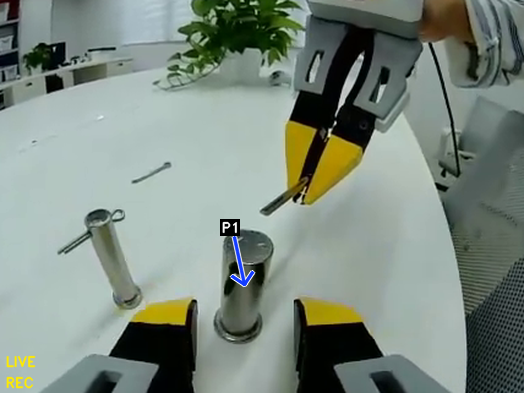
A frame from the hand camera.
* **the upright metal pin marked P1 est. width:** 16 mm
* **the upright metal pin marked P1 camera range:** 96 mm
